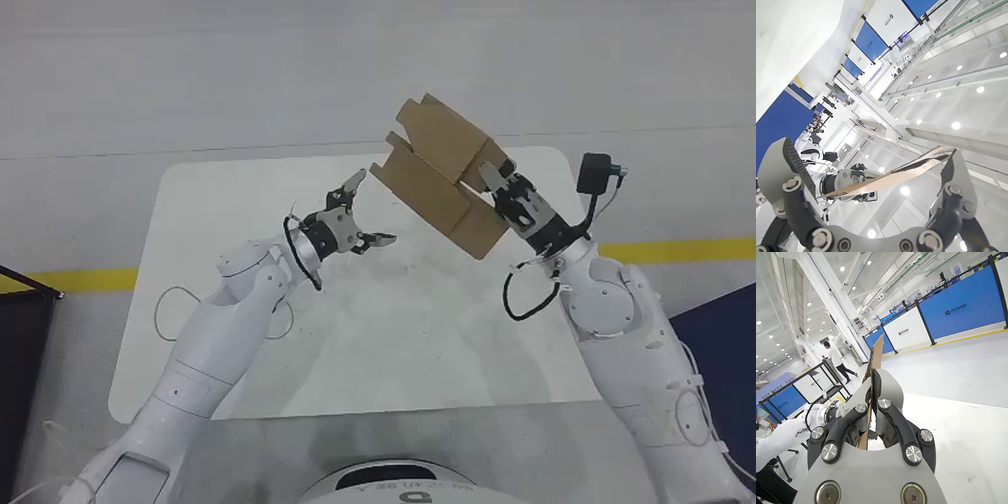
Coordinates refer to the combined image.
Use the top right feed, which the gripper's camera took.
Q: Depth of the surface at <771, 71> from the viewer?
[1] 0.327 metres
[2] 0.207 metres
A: 1
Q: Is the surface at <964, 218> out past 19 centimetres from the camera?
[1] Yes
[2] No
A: 2
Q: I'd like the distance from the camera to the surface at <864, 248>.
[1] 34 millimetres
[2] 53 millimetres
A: 2
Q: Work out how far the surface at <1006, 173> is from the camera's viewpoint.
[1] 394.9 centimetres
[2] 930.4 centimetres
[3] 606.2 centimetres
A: 1
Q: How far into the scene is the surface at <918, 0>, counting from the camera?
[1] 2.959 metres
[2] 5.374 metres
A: 1
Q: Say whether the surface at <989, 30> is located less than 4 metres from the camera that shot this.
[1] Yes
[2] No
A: 2
